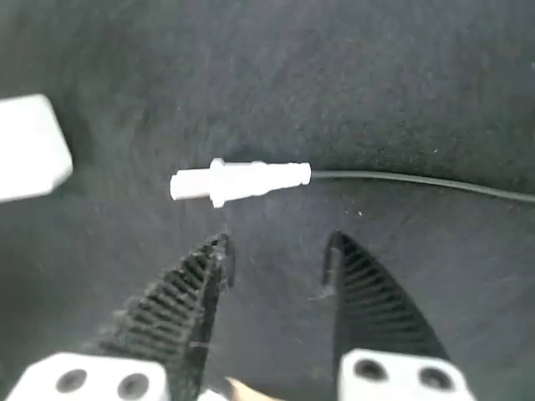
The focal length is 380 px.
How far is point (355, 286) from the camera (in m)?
0.102
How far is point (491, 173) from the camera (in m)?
0.156
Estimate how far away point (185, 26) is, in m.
0.133
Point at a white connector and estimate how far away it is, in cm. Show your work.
Location: (227, 181)
Endpoints: (171, 195), (293, 163)
Apparent size = sqrt((293 - 171)**2 + (195 - 163)**2) = 126 px
Actual size ~ 5.4 cm
Distance = focal length * actual size / apparent size = 380 * 5.4 / 126 = 16.3 cm
